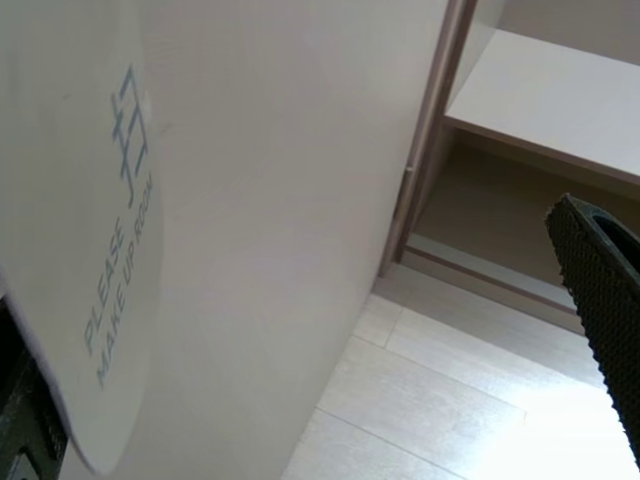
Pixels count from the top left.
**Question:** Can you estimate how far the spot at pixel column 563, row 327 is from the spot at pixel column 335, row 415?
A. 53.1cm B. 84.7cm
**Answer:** A

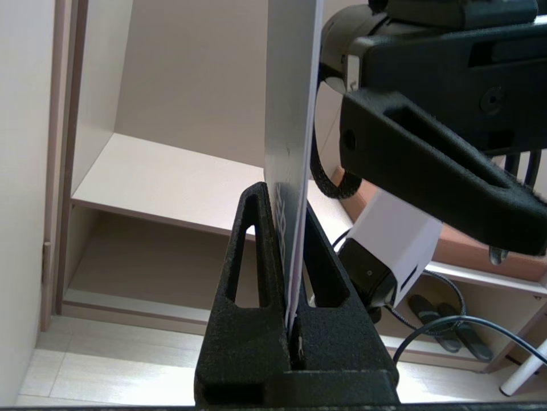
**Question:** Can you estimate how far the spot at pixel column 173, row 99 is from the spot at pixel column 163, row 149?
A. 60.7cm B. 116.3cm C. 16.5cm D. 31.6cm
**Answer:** C

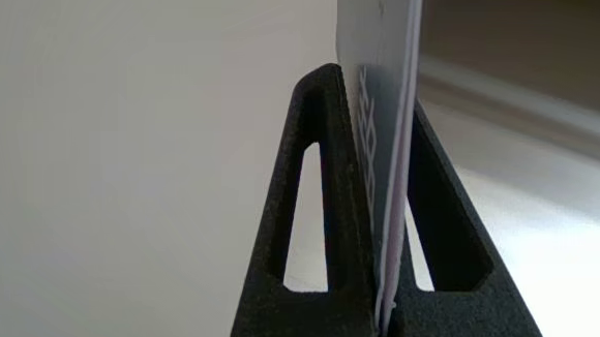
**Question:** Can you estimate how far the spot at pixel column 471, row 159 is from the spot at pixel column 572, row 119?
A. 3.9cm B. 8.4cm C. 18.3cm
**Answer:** C

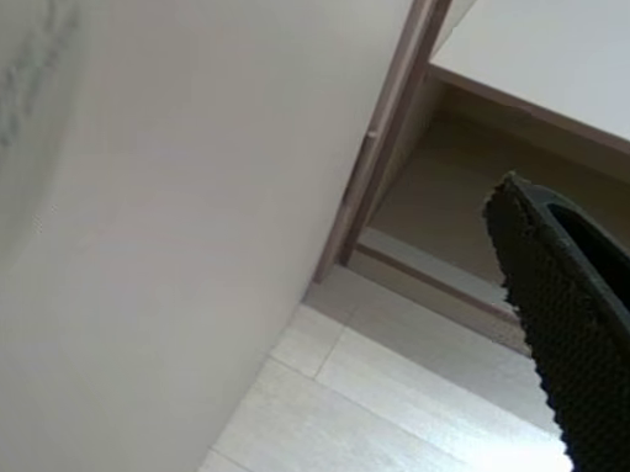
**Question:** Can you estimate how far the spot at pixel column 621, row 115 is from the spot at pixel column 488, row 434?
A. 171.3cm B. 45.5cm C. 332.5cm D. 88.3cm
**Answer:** B

